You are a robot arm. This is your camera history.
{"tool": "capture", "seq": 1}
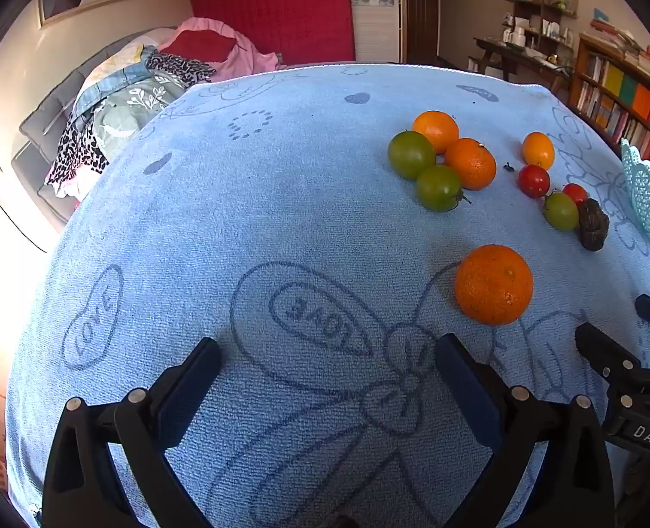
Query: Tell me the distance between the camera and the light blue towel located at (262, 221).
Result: ~15.6cm
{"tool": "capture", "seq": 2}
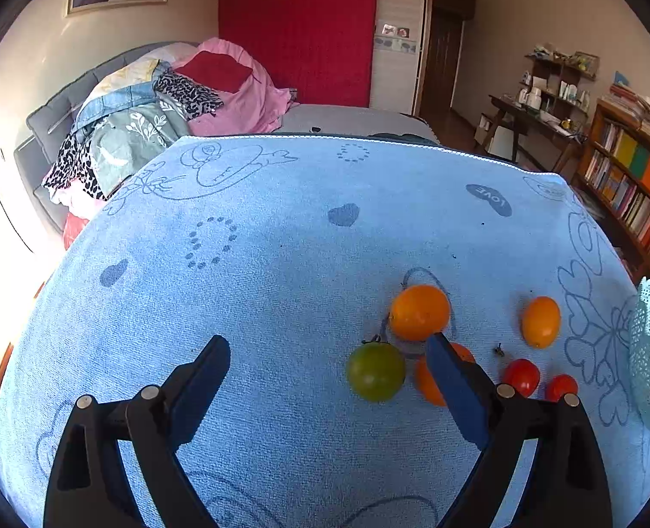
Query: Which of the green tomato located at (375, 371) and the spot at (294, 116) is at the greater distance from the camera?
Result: The spot at (294, 116)
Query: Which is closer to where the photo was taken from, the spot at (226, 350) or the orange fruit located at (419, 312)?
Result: The spot at (226, 350)
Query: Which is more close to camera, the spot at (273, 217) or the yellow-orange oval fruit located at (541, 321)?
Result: The yellow-orange oval fruit located at (541, 321)
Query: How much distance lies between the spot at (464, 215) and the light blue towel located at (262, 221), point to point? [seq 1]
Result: ~12.8cm
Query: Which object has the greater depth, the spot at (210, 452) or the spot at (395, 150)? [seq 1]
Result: The spot at (395, 150)
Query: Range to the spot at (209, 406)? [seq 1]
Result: ~9.6cm
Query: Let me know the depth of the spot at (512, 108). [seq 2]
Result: ~144.0cm
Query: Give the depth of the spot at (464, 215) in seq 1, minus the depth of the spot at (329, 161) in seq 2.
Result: -18.9cm
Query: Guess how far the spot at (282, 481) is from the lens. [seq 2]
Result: ~10.5cm
